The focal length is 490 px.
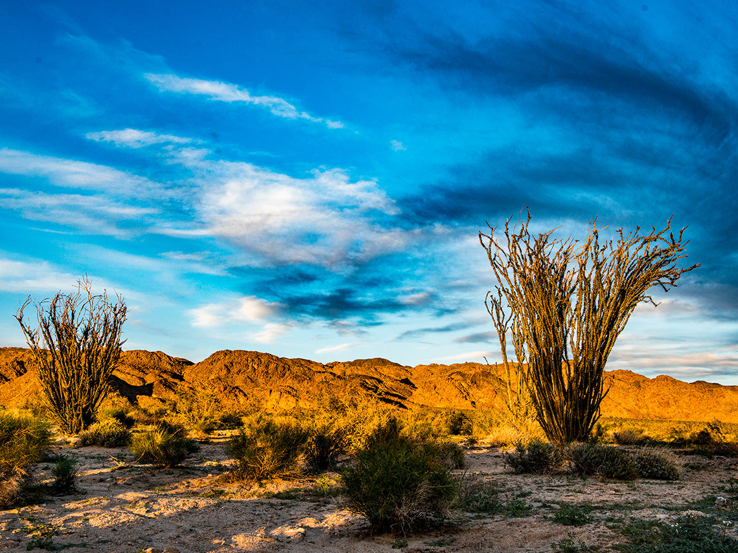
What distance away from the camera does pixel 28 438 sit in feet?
27.6

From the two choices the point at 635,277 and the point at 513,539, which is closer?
the point at 513,539

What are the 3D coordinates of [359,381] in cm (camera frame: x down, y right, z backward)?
(856, -80, -3939)

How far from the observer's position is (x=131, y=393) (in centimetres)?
3535

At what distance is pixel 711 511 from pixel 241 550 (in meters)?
6.07

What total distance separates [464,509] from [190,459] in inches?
322

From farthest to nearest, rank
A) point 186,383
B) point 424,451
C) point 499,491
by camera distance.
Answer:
point 186,383, point 499,491, point 424,451

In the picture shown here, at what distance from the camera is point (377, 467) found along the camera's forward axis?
661cm

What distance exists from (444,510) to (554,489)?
3235mm

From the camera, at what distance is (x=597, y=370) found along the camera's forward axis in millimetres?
11183

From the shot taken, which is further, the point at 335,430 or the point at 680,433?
the point at 680,433

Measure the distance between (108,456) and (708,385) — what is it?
135 feet

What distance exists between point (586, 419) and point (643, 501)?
398cm

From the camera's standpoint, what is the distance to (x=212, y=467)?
1157cm

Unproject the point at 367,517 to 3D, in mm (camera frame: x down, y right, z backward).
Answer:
(3302, -29, -6658)

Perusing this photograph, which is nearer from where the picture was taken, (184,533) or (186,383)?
(184,533)

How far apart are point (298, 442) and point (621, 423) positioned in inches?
728

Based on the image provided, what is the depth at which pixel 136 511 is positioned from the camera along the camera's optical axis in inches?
286

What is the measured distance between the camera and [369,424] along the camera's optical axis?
1237 cm

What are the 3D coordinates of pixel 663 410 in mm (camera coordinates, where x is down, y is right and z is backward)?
(9469, 20735, -34633)

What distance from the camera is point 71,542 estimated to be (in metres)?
5.72

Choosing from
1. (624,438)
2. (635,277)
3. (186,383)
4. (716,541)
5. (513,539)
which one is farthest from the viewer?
(186,383)

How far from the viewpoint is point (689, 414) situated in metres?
33.7
